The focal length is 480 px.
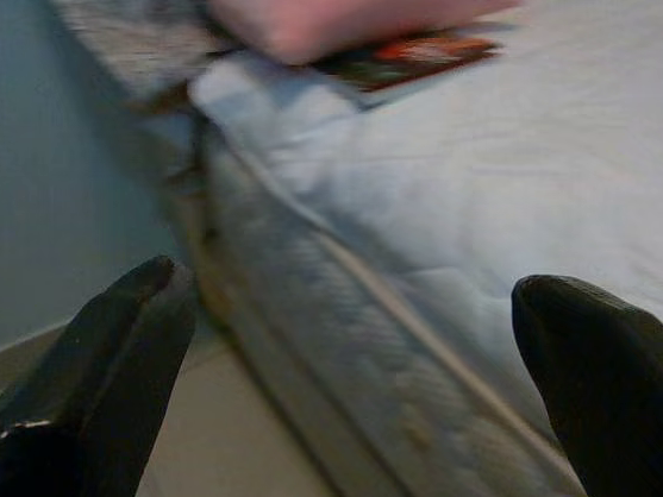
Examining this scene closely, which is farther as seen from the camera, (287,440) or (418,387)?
(287,440)

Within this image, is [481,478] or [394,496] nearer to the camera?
[481,478]

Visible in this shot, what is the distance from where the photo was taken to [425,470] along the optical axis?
0.405 metres

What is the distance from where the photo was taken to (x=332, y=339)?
49.0 cm

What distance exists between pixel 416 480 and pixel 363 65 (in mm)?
432

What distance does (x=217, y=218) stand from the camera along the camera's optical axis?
75.2 cm

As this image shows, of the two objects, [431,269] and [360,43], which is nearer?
[431,269]

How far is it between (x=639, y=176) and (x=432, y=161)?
0.492 feet

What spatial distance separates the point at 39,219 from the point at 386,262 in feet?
2.382

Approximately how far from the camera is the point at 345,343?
464 mm

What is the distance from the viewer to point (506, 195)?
35.8cm

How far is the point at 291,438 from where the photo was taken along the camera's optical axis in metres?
0.833

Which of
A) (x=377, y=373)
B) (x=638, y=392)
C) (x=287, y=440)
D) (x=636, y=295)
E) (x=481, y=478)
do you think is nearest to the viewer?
(x=638, y=392)

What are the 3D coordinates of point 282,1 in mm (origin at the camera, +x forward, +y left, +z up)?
(526, 54, 271)

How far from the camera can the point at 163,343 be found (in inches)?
3.16

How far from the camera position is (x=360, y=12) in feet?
1.882

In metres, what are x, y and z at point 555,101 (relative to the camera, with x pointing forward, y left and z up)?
(0.463, -0.213, 0.140)

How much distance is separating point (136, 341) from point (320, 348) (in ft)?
1.529

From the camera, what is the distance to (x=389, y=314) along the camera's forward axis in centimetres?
39.1

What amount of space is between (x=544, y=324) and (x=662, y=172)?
0.336 meters

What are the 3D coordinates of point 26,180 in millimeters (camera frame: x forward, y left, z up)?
(809, 520, 117)

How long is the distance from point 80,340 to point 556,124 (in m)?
0.447

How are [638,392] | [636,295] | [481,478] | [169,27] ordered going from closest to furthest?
1. [638,392]
2. [636,295]
3. [481,478]
4. [169,27]
